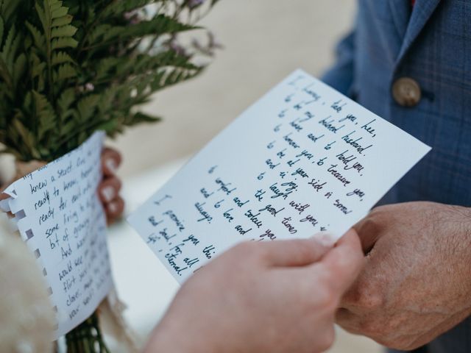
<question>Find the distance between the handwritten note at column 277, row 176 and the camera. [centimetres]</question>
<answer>49.5</answer>
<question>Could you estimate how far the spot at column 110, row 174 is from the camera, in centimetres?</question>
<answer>59.0</answer>
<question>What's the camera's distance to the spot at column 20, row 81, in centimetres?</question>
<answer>50.0</answer>
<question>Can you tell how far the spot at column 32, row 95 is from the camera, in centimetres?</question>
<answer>49.0</answer>
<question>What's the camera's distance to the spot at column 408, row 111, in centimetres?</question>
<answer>59.2</answer>
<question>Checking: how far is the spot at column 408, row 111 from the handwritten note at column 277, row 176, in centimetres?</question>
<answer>14.8</answer>
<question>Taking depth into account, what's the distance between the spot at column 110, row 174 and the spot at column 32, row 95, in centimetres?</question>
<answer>11.5</answer>
